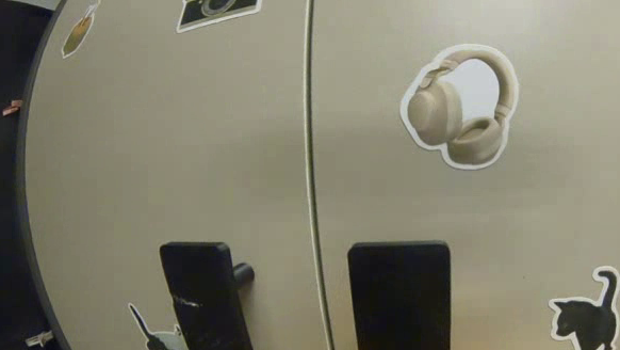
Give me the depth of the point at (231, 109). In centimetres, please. 14.2 cm.
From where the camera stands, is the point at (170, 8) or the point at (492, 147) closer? The point at (492, 147).
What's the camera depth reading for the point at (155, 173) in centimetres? 15.8 cm.
